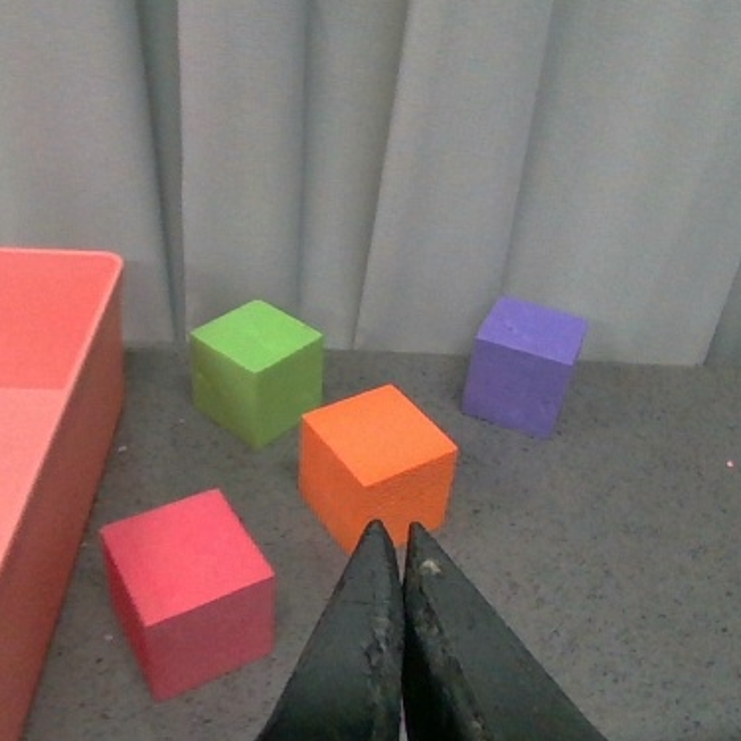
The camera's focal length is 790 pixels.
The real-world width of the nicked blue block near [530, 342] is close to 62 mm.
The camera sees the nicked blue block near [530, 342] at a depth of 490 mm.
